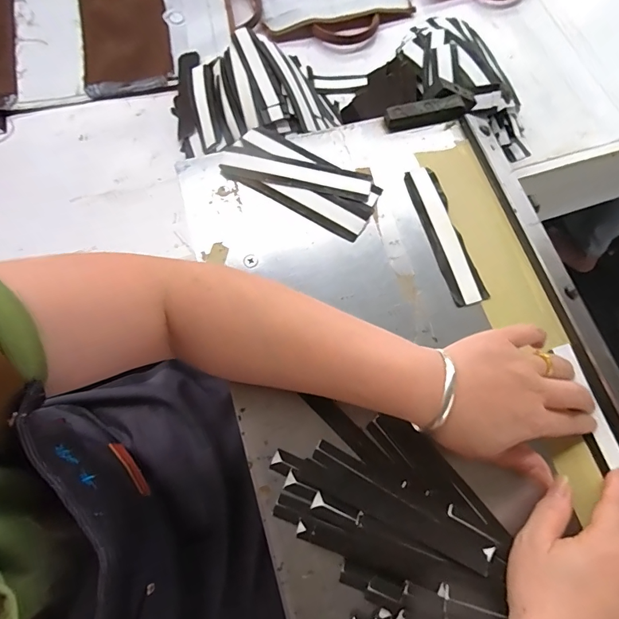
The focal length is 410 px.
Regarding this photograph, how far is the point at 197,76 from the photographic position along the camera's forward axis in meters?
0.554

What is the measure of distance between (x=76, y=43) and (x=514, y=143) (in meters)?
0.612

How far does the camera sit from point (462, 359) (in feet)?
0.908

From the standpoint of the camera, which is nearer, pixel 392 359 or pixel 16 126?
pixel 392 359

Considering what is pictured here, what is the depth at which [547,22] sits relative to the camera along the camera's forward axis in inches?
24.49

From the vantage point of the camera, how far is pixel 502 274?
0.358m

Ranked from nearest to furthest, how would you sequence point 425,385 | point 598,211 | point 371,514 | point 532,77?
point 425,385 → point 371,514 → point 532,77 → point 598,211

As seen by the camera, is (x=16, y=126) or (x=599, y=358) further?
(x=16, y=126)

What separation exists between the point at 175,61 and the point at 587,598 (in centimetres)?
70.1

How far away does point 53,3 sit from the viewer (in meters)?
0.577

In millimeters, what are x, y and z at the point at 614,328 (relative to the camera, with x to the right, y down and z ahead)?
(1103, 69, 1435)

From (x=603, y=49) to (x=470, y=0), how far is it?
0.216 meters

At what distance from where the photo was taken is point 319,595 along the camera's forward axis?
28.0 centimetres

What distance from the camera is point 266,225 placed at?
37.4 cm

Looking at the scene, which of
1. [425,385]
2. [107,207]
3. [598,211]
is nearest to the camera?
[425,385]

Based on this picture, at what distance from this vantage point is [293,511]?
295 millimetres

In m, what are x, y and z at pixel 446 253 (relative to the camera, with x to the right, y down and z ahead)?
(0.125, -0.050, 0.364)

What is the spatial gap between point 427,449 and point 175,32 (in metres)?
0.640

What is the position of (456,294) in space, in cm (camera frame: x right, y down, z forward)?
(12.9, -1.3, 35.2)

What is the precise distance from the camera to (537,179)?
54.1 cm

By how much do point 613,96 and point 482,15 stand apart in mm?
229

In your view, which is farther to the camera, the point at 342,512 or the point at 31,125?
the point at 31,125

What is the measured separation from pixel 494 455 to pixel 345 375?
4.76 inches
